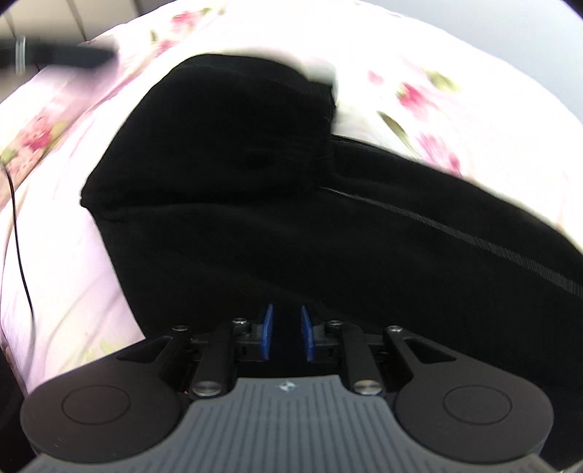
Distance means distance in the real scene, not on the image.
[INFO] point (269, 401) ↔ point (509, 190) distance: 354 millimeters
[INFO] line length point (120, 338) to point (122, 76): 541 millimeters
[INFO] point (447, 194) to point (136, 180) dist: 284 millimeters
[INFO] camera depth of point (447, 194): 227 millimeters
